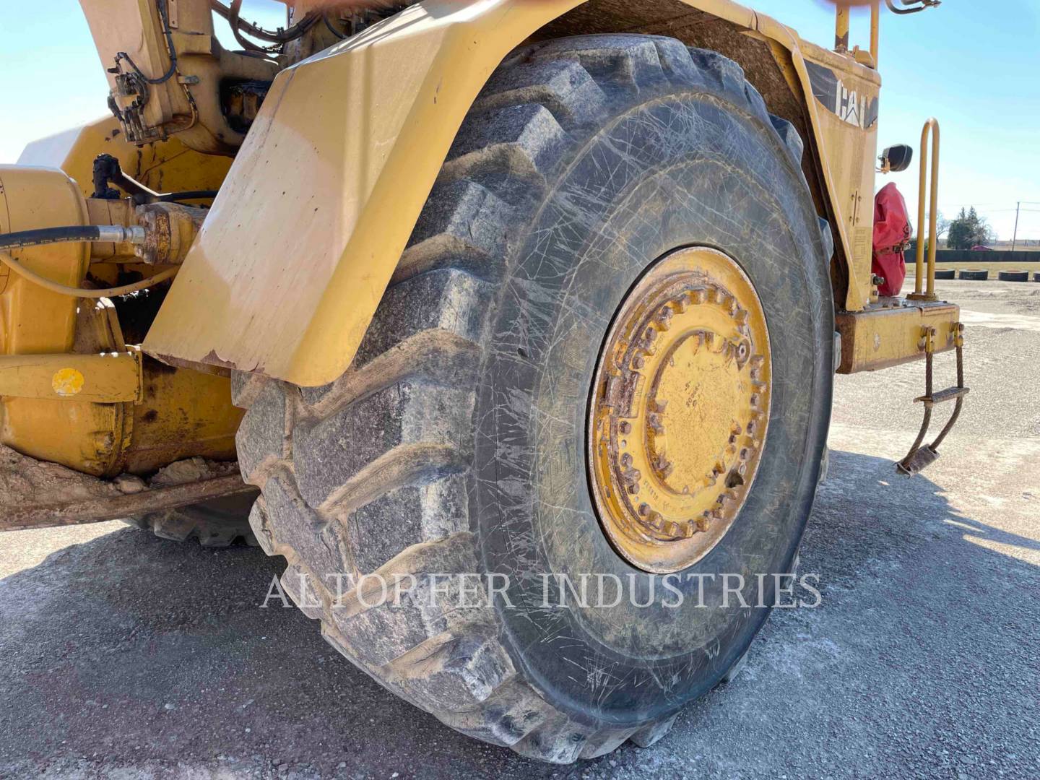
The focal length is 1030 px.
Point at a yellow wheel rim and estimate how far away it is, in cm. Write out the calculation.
Pixel: (679, 410)
Edge pixels: (654, 572), (704, 250)
Size in the image = √((704 - 654)² + (572 - 250)²) = 326 px
Physical size ≈ 90.9 cm
Distance = focal length · physical size / size in the image = 1030 · 90.9 / 326 = 287.2 cm
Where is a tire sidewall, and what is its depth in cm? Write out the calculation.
Pixel: (555, 373)
Edge pixels: (591, 716), (700, 92)
Size in the image = √((700 - 591)² + (716 - 92)²) = 633 px
Physical size ≈ 164.9 cm
Distance = focal length · physical size / size in the image = 1030 · 164.9 / 633 = 268.3 cm
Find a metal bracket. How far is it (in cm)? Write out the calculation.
Pixel: (933, 399)
Edge pixels: (912, 475), (955, 323)
Size in the image = √((955 - 912)² + (475 - 323)²) = 158 px
Physical size ≈ 74.3 cm
Distance = focal length · physical size / size in the image = 1030 · 74.3 / 158 = 484.4 cm
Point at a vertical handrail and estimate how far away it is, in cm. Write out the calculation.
Pixel: (932, 214)
Edge pixels: (924, 300), (932, 118)
Size in the image = √((932 - 924)² + (300 - 118)²) = 182 px
Physical size ≈ 87.5 cm
Distance = focal length · physical size / size in the image = 1030 · 87.5 / 182 = 495.2 cm
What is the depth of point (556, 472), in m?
2.54
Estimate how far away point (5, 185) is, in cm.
274.3
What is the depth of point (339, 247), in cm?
227.7
